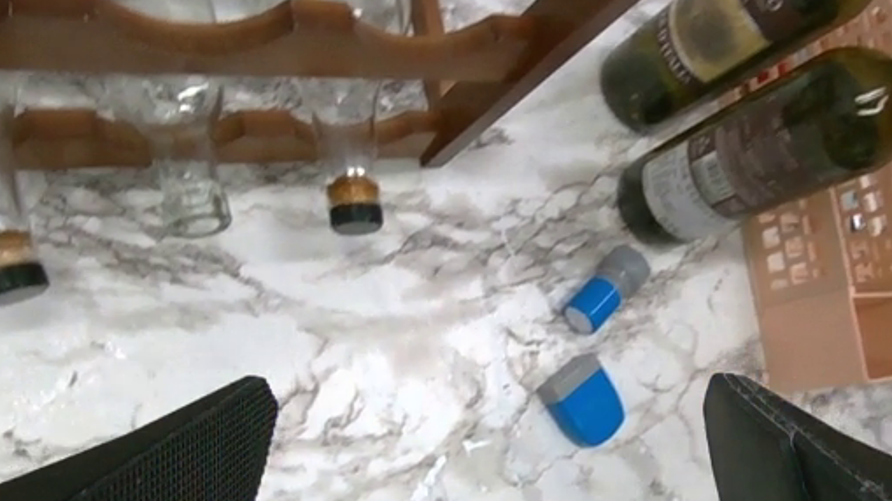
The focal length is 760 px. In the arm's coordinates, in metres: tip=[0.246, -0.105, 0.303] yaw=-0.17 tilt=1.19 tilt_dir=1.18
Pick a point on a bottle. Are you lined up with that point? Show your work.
Bottle: pixel (819, 128)
Where the gripper would land if it went straight down: (233, 455)
Offset right in the picture ≈ 0.261 m
Offset up in the picture ≈ 0.173 m
Picture right, in the arm's axes = (cos(yaw), sin(yaw)) = (cos(-0.17), sin(-0.17)) = (0.986, -0.169)
Picture up, in the arm's axes = (-sin(yaw), cos(yaw)) = (0.169, 0.986)
Move = offset right × picture right + offset up × picture up = 0.261 × (0.986, -0.169) + 0.173 × (0.169, 0.986) = (0.287, 0.126) m
Target = tip + move = (0.246, -0.105) + (0.287, 0.126) = (0.533, 0.021) m
Distance to move = √(0.287² + 0.126²) = 0.313 m
Lined up (within 0.02 m)? 0.313 ≥ 0.02, so no
